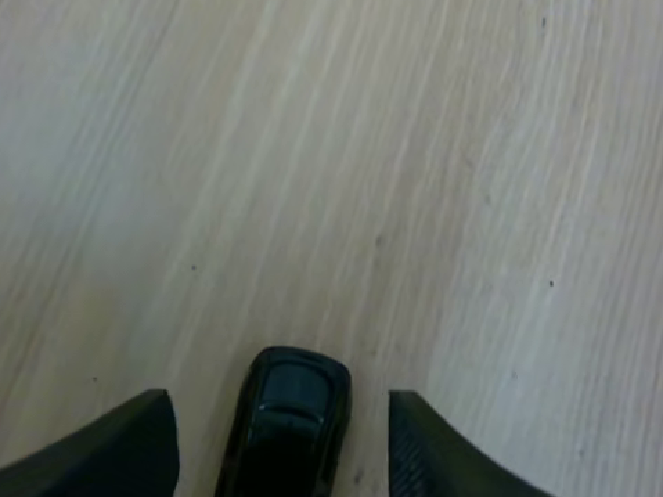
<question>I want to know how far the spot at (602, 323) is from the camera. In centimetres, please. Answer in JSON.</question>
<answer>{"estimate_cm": 15.6}</answer>
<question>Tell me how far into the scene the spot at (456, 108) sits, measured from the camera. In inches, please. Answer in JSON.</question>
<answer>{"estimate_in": 6.7}</answer>
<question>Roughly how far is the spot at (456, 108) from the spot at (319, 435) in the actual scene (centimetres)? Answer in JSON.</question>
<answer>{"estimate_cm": 10.7}</answer>
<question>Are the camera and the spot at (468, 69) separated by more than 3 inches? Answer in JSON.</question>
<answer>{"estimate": true}</answer>
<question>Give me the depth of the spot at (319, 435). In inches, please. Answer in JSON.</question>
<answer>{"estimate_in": 4.9}</answer>
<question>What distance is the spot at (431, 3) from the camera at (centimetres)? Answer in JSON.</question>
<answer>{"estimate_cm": 17.7}</answer>
